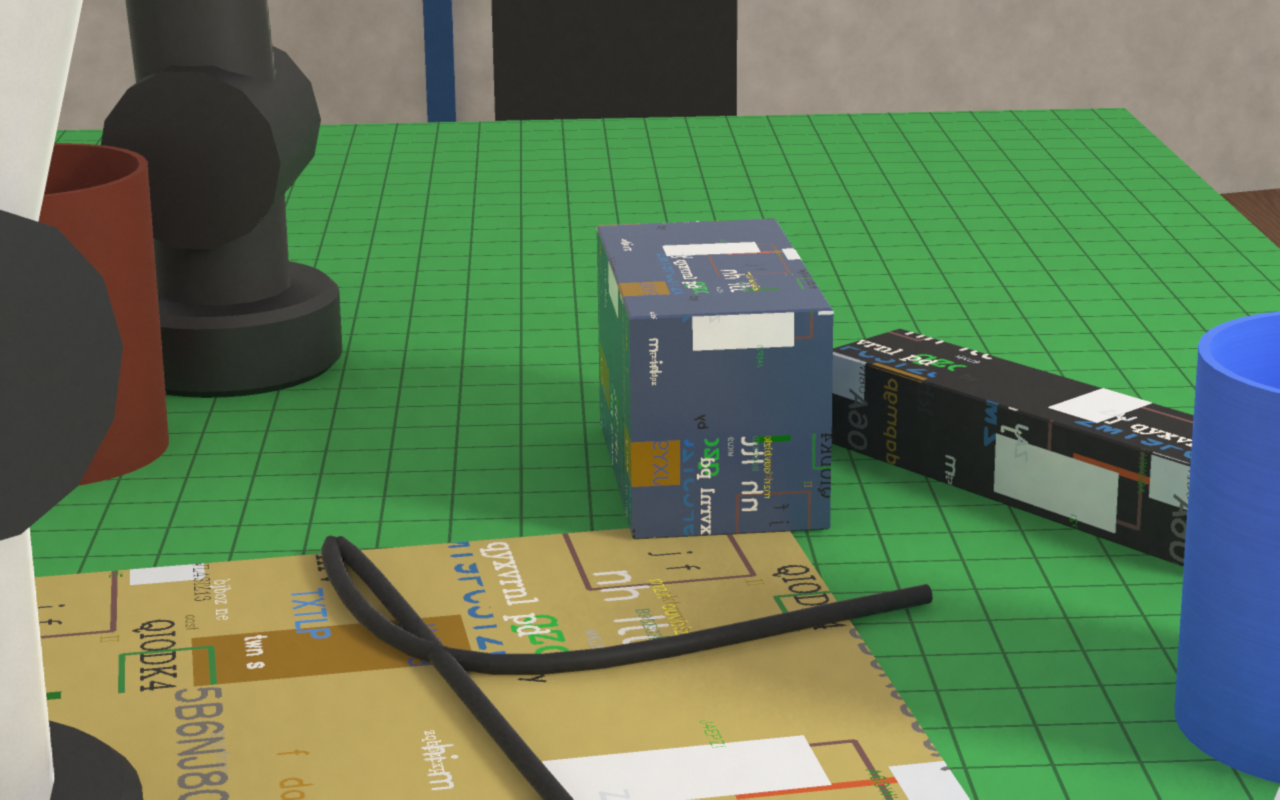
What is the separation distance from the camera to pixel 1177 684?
2.377 feet

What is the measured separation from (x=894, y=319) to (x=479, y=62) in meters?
2.458

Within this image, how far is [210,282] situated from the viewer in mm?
1018

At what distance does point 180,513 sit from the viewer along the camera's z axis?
2.933ft

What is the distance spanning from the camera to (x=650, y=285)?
0.871 metres

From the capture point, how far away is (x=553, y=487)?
91.5cm

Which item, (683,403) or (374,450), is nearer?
(683,403)

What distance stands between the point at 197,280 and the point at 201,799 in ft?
1.232

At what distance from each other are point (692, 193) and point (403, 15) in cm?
218.8

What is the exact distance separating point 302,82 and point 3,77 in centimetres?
50.3

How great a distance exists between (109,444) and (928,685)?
344 mm

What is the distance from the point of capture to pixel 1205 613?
697 mm

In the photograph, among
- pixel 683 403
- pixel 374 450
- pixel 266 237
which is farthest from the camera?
pixel 266 237

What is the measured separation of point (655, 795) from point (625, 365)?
8.35 inches

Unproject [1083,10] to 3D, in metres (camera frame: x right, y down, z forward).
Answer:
(0.680, -0.597, 3.764)

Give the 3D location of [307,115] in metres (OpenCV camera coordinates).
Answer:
(-0.141, -0.121, 1.041)

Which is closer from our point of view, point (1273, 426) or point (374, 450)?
point (1273, 426)

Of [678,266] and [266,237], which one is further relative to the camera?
[266,237]

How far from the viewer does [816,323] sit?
84.3cm

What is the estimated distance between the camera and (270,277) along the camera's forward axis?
1030 millimetres

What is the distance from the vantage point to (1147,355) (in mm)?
1056

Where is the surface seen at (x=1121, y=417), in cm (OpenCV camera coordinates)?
(17.0, 0.6, 86.9)

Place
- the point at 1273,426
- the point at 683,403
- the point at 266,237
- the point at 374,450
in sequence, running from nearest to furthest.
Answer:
the point at 1273,426 → the point at 683,403 → the point at 374,450 → the point at 266,237
